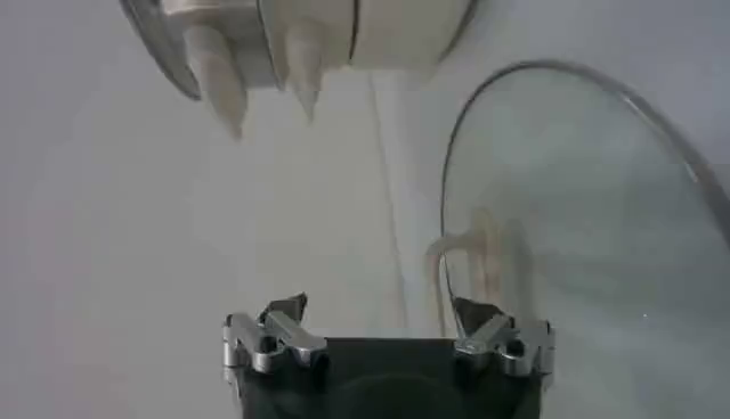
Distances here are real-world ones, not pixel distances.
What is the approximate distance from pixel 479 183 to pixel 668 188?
157mm

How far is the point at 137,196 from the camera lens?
1.928 ft

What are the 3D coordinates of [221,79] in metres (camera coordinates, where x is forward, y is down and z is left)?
(0.234, -0.082, 0.088)

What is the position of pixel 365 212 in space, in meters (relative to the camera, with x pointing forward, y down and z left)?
(0.640, 0.004, -0.005)

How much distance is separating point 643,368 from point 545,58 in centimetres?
16.5

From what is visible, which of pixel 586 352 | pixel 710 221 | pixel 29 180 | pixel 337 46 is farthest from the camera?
pixel 29 180

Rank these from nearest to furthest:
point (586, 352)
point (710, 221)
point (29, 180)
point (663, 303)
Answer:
point (710, 221) → point (663, 303) → point (586, 352) → point (29, 180)

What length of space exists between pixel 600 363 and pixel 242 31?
286mm

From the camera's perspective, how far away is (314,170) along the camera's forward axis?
62.8 centimetres

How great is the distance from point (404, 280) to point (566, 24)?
509mm

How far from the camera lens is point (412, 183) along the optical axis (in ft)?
1.67

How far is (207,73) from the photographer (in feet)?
0.74

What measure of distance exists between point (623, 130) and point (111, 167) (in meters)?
0.66

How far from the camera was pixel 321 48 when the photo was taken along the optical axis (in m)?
0.25

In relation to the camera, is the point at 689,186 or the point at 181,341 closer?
the point at 689,186

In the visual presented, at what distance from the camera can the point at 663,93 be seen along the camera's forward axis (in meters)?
0.15

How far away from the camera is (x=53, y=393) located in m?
0.58

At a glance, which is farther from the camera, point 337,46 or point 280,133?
point 280,133

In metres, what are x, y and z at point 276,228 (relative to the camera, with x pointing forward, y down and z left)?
(0.620, 0.030, 0.141)

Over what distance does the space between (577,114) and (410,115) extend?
285 mm

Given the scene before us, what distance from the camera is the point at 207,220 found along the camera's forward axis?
604 mm

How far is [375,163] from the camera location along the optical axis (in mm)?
641
